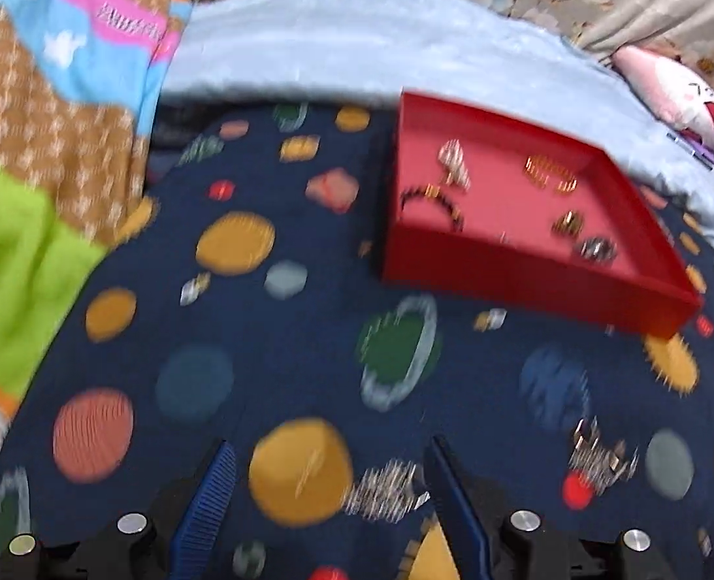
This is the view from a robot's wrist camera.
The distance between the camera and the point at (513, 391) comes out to 20.7 centimeters.
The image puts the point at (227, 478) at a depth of 9.9 centimeters.
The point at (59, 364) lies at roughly 17.9 centimeters from the camera.
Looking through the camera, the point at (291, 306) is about 22.7 centimeters away.
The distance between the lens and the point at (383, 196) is 31.5 centimeters.
